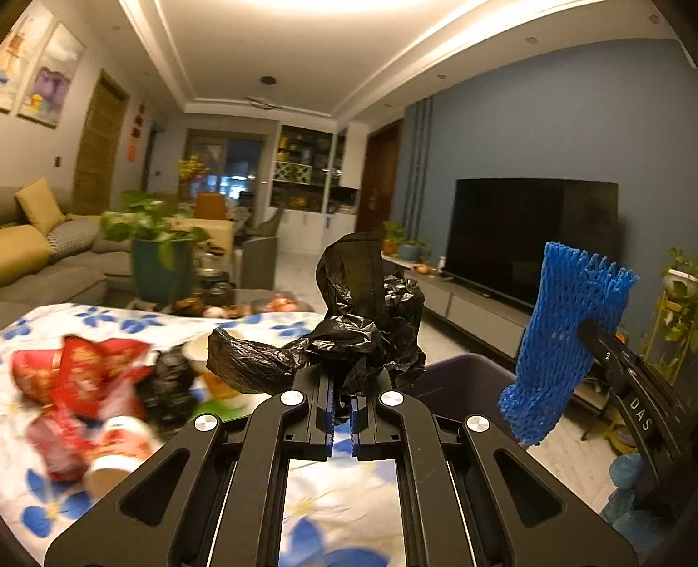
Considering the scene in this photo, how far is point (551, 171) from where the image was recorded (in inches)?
53.76

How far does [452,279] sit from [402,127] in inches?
87.66

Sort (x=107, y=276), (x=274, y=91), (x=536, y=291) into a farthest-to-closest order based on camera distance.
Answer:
1. (x=274, y=91)
2. (x=536, y=291)
3. (x=107, y=276)

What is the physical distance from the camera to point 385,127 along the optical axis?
3.63 meters

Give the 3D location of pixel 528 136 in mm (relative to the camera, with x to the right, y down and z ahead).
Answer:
(1321, -1065, 1499)

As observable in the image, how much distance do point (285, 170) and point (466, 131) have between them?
3337 millimetres

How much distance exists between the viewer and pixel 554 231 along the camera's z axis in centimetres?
130.4

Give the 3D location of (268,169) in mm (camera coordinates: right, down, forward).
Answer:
(-1420, -2018, 4458)

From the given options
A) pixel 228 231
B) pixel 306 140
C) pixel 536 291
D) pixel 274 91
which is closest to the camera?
pixel 536 291

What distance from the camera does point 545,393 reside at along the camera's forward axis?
0.627ft

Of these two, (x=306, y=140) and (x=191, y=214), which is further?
(x=306, y=140)

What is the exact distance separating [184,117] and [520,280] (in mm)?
5346

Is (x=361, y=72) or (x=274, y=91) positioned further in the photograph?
(x=274, y=91)

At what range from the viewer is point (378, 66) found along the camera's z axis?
7.963ft

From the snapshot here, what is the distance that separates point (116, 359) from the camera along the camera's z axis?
0.22m

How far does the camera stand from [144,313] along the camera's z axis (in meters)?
0.45

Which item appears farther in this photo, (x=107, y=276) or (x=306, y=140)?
(x=306, y=140)

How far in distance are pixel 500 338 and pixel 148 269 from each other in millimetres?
1652

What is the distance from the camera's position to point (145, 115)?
8.506ft

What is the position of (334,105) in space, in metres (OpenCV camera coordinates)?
(-0.226, -2.859, 3.797)

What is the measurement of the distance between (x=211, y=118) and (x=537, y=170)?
15.957 feet

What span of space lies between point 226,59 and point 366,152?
8.878 feet

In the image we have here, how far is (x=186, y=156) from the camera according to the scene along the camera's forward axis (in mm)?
3901
